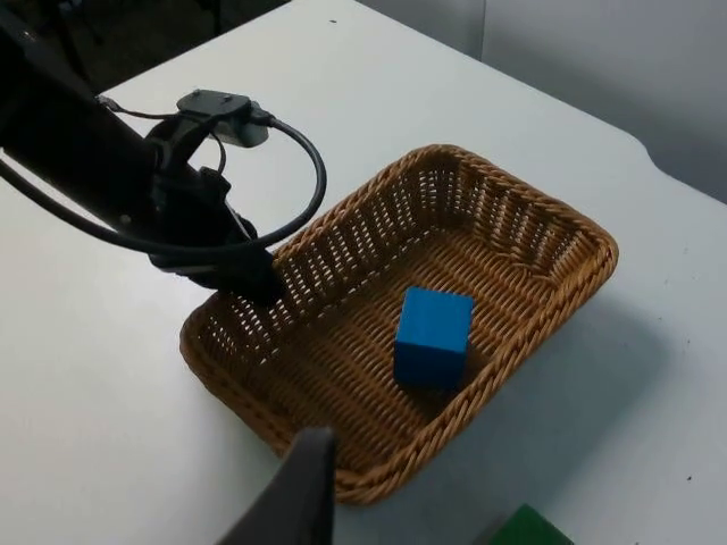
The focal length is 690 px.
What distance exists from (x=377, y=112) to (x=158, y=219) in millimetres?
399

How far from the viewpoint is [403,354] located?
1.606ft

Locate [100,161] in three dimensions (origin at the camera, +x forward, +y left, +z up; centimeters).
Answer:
(38.4, 14.4, 7.2)

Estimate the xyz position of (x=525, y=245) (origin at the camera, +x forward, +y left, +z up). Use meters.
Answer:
(0.586, -0.138, 0.039)

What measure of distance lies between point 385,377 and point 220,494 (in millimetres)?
144

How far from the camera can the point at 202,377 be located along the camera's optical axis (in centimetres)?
46.4

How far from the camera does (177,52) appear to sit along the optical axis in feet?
7.20

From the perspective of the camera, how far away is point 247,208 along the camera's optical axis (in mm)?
668

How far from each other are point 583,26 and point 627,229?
25.5 cm

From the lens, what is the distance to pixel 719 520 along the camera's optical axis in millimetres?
449

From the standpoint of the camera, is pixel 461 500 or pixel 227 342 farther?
pixel 227 342

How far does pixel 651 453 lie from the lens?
1.580 ft

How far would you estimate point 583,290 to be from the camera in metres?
0.50

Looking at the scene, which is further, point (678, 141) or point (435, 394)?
point (678, 141)

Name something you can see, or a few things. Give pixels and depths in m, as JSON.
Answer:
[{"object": "basket", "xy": [341, 385], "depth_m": 0.522}]

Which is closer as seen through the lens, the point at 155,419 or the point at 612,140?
the point at 155,419

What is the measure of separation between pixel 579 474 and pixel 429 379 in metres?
0.12

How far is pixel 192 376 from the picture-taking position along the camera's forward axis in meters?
0.54
